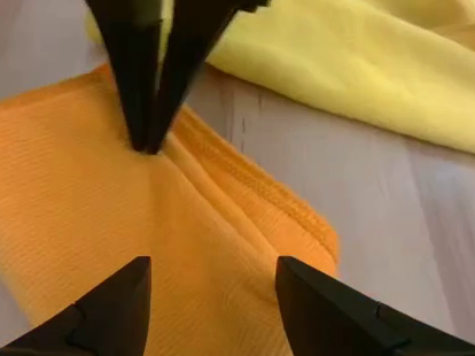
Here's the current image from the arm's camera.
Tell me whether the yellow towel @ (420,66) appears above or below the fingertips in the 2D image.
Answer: Above
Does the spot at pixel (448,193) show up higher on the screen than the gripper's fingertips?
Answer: Yes
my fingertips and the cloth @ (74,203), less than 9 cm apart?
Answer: Yes
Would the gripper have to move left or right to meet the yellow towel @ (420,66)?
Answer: Right
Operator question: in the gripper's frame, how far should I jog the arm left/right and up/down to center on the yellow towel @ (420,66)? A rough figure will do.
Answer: 13 cm right / 6 cm up
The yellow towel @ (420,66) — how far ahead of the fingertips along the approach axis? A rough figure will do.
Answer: Approximately 15 cm
